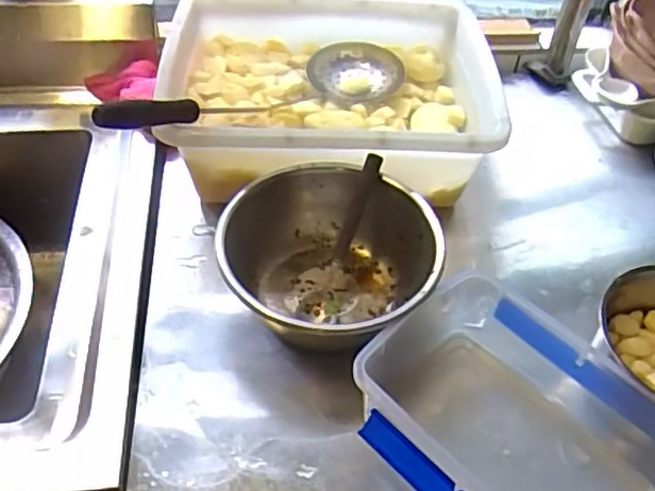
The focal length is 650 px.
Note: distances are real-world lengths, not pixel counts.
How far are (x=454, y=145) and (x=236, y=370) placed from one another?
0.315 meters

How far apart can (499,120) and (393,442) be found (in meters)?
0.341

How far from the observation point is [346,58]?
81.5 centimetres

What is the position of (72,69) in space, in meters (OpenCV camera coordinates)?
(-0.331, -0.228, 0.850)

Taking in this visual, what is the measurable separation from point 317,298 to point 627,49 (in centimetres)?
50.9

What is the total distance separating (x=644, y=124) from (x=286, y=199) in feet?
1.569

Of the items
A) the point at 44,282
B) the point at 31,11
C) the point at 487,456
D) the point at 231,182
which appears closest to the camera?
the point at 487,456

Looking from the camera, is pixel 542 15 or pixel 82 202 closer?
pixel 82 202

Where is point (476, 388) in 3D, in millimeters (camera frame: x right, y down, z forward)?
(140, 134, 607)

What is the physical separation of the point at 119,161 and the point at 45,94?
13.4 cm

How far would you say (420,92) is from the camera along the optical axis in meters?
0.795

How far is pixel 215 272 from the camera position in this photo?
68.4cm

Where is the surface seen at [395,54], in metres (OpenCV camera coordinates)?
(0.086, -0.243, 0.828)

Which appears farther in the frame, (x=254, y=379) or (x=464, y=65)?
(x=464, y=65)

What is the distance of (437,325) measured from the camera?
0.638 meters

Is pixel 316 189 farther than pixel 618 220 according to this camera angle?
No

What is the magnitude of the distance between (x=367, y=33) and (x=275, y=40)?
0.124 m

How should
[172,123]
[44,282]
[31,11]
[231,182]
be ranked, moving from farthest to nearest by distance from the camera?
[44,282] > [31,11] > [231,182] > [172,123]

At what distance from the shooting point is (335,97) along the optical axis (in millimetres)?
779

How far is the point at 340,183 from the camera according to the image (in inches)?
26.85

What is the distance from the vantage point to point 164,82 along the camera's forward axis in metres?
0.791

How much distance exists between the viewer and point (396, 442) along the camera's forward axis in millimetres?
512

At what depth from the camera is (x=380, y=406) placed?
1.699 ft
